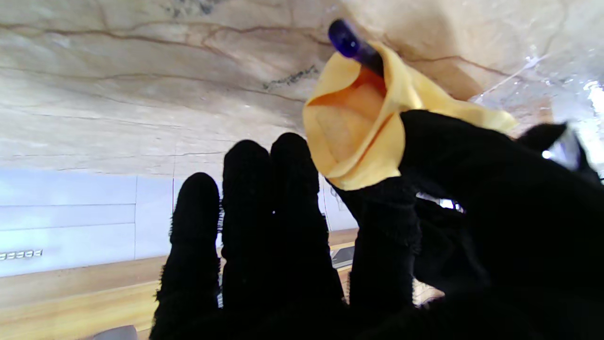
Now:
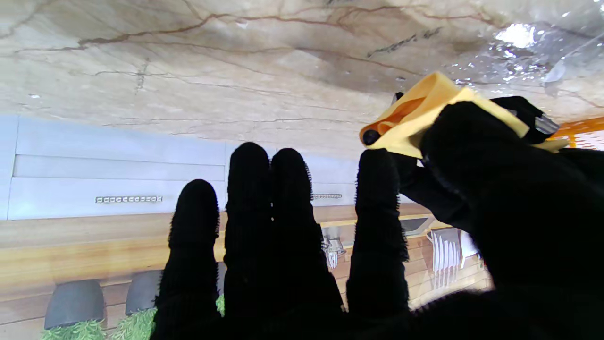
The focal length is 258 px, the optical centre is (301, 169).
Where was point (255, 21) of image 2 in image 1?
[77, 37]
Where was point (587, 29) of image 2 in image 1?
[504, 65]
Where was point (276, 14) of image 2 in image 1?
[103, 29]
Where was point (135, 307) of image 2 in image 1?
out of view
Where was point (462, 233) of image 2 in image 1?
hidden
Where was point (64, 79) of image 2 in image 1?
out of view
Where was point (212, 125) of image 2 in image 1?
[106, 160]
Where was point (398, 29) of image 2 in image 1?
[289, 58]
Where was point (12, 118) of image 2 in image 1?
out of view
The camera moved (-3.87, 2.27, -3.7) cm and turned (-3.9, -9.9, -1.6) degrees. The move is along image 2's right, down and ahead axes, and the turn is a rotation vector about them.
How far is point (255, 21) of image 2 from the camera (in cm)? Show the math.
In image 1: (77, 37)
Lens distortion: small
With the camera's turn undone = (77, 37) rotated by (3.9, 9.9, 1.6) degrees = (143, 27)
Parallax in x = 143 - 255 = -112 px
Pixels from centre = 143 - 301 = -158 px
Depth = (focal length * move right - pixels from centre * move ahead) / parallax = (258 * (-3.87) - (-158) * (-3.7)) / (-112) = (-998.46 - 584.6) / (-112) = -1583.06 / (-112) = 14.1 cm
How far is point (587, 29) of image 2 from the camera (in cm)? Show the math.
In image 1: (504, 65)
Lens distortion: too large to triangulate
Estimated depth ≈ 13.8 cm
